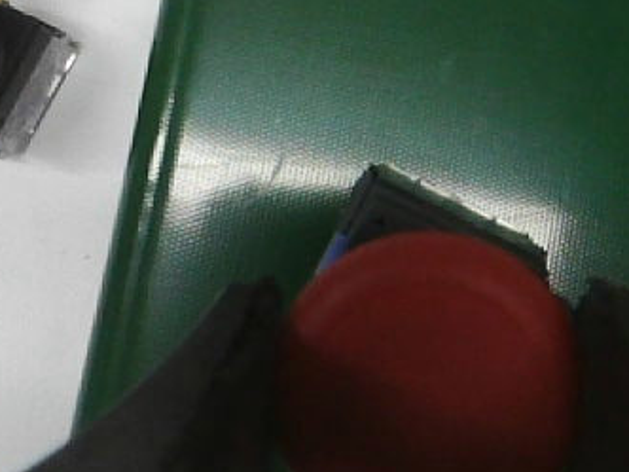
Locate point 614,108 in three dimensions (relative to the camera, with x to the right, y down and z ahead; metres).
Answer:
(0.064, -0.027, 0.192)

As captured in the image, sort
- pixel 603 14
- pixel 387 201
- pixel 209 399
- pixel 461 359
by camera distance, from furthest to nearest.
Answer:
pixel 603 14 → pixel 387 201 → pixel 461 359 → pixel 209 399

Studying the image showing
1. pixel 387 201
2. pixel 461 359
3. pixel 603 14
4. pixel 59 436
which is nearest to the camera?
pixel 461 359

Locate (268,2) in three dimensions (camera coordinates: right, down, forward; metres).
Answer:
(-0.010, -0.049, 0.193)

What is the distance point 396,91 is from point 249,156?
0.033 metres

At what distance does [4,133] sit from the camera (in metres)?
0.244

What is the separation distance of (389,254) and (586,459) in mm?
35

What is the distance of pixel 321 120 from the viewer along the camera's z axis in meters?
0.193

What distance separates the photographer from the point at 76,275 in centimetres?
26.5

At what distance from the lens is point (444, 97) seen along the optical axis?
193 mm

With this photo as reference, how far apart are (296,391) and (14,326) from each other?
0.533 ft

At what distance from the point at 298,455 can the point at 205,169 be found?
0.278ft

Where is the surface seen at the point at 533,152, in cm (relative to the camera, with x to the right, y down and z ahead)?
(4.6, -1.7, 19.3)

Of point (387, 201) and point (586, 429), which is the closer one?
point (586, 429)

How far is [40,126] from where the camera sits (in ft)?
0.868

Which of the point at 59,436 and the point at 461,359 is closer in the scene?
the point at 461,359

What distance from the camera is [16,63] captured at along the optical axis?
9.07 inches

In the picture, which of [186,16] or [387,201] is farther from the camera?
[186,16]

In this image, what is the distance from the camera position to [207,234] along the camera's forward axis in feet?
0.636

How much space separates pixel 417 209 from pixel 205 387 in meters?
0.064

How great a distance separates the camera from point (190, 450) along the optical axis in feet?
0.276

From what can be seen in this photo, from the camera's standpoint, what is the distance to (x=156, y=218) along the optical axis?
0.195 metres
